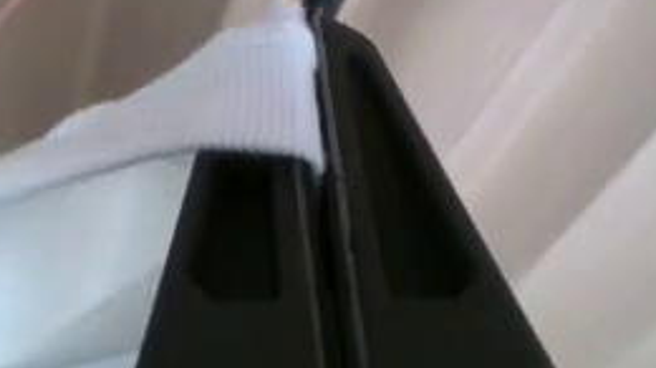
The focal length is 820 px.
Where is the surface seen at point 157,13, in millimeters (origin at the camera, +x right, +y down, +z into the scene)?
(-146, -147, 695)

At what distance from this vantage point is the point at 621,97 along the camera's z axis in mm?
737

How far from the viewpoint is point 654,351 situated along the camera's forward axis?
1037 millimetres

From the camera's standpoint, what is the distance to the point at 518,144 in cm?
81.7

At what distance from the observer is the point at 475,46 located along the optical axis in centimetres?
67.8

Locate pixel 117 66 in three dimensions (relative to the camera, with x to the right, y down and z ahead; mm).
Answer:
(-198, -111, 761)

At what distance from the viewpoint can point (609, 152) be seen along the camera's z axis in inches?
30.49

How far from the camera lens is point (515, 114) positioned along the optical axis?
2.510ft

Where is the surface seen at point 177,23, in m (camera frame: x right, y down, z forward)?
(-0.127, -0.137, 0.689)

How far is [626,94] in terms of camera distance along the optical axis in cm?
73.3

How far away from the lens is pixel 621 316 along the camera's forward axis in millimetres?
986

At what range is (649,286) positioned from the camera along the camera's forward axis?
36.99 inches
